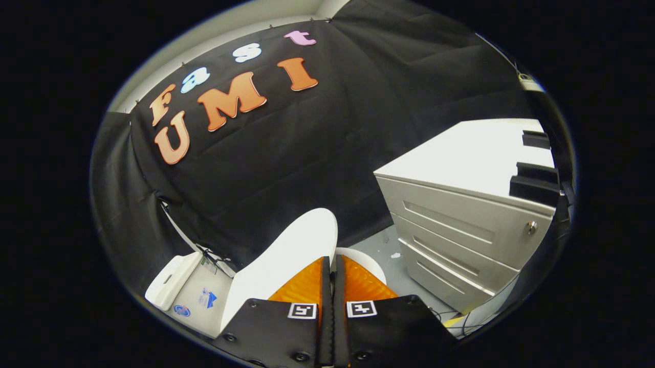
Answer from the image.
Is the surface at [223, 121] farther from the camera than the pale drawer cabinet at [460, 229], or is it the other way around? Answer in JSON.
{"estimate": "surface at [223, 121]"}

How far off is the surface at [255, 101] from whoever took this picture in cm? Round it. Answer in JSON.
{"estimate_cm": 80}

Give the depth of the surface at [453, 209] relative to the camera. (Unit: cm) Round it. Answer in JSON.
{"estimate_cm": 24}

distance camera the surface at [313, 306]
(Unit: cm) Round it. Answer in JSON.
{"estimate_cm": 7}

